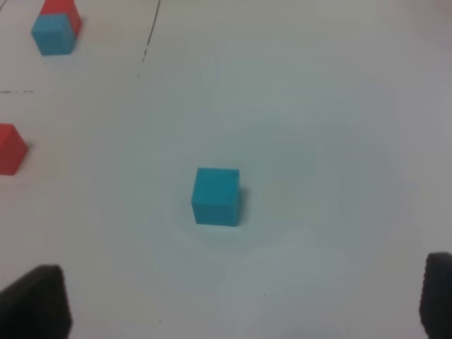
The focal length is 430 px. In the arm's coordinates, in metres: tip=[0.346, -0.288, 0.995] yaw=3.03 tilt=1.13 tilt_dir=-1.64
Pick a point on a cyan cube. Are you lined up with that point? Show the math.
Cyan cube: pixel (217, 197)
Going straight down, the gripper lands: below the picture
Offset right in the picture ≈ -0.019 m
Offset up in the picture ≈ 0.181 m
Picture right, in the arm's axes = (cos(yaw), sin(yaw)) = (cos(3.03), sin(3.03)) = (-0.994, 0.111)
Picture up, in the arm's axes = (-sin(yaw), cos(yaw)) = (-0.111, -0.994)
Move = offset right * picture right + offset up * picture up = -0.019 * (-0.994, 0.111) + 0.181 * (-0.111, -0.994) = (-0.001, -0.182) m
Target = tip + move = (0.346, -0.288) + (-0.001, -0.182) = (0.345, -0.470) m
Length of the move = sqrt((-0.001)^2 + (-0.182)^2) = 0.182 m
Lined up (within 0.02 m)? 0.182 >= 0.02, so no
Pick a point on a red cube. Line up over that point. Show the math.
Red cube: pixel (10, 148)
Going straight down, the gripper lands: below the picture
Offset right in the picture ≈ -0.233 m
Offset up in the picture ≈ 0.265 m
Picture right, in the arm's axes = (cos(yaw), sin(yaw)) = (cos(3.03), sin(3.03)) = (-0.994, 0.111)
Picture up, in the arm's axes = (-sin(yaw), cos(yaw)) = (-0.111, -0.994)
Move = offset right * picture right + offset up * picture up = -0.233 * (-0.994, 0.111) + 0.265 * (-0.111, -0.994) = (0.202, -0.289) m
Target = tip + move = (0.346, -0.288) + (0.202, -0.289) = (0.548, -0.577) m
Length of the move = sqrt(0.202^2 + (-0.289)^2) = 0.353 m
Lined up before moving (within 0.02 m)? 0.353 >= 0.02, so no
